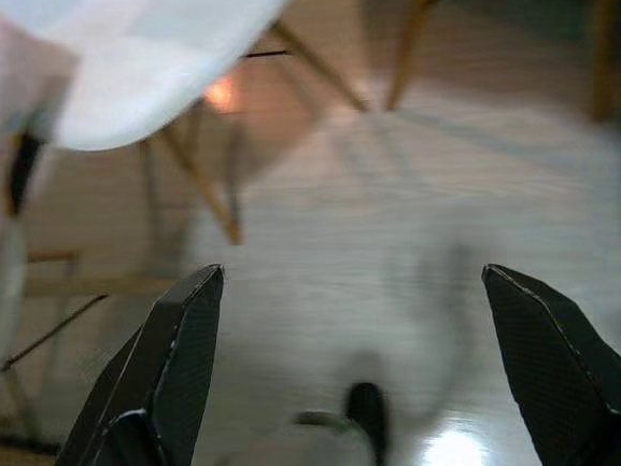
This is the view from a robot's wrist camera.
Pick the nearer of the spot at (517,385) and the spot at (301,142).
The spot at (517,385).
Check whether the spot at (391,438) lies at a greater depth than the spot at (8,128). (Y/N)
Y.
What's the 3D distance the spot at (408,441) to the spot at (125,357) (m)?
Around 0.641 meters.
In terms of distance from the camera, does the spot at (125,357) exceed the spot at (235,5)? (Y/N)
N.
